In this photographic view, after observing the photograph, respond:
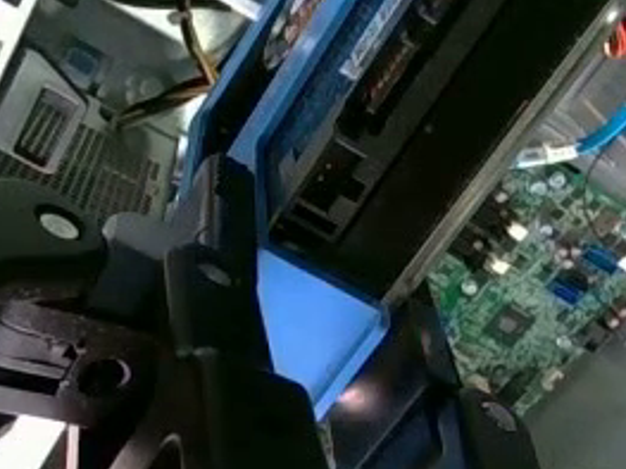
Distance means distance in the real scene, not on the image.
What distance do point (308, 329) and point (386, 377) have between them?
0.044 feet

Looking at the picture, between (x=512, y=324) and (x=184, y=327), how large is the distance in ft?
1.45

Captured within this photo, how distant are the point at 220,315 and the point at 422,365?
3.8 centimetres

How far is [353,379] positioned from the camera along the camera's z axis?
0.14 m

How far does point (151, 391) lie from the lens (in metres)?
0.11

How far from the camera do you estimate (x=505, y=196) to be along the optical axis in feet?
1.58

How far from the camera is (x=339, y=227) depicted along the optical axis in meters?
0.14

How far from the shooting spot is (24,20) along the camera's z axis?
294 millimetres

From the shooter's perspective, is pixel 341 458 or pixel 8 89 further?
pixel 8 89

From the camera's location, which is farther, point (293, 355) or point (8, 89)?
point (8, 89)

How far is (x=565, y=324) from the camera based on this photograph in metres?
0.53

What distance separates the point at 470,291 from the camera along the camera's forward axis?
20.20 inches

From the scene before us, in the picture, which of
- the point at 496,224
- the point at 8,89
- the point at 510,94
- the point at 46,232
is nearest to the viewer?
the point at 46,232

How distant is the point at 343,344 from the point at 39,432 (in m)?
0.27

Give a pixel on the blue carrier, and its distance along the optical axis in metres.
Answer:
(322, 113), 0.145 metres

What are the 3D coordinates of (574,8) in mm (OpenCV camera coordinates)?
(35, -30, 131)

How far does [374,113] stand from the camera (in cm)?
13.7

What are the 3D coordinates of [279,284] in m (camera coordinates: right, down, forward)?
(-0.005, 0.007, 0.137)
